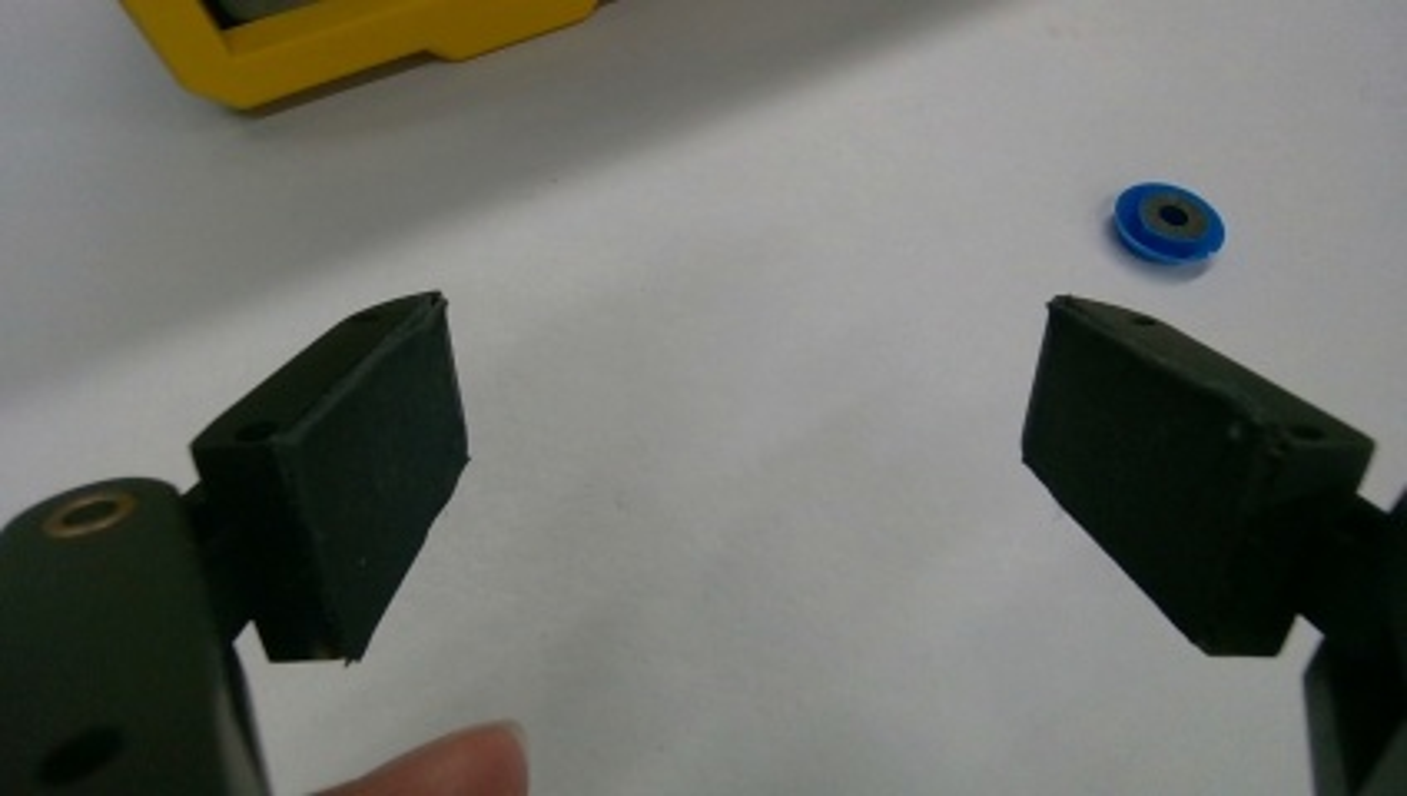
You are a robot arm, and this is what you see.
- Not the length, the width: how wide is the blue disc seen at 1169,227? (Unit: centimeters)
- 3.0 centimeters
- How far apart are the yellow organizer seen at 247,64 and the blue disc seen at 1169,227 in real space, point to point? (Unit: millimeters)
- 269 millimeters
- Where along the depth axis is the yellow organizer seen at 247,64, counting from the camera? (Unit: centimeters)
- 20.9 centimeters
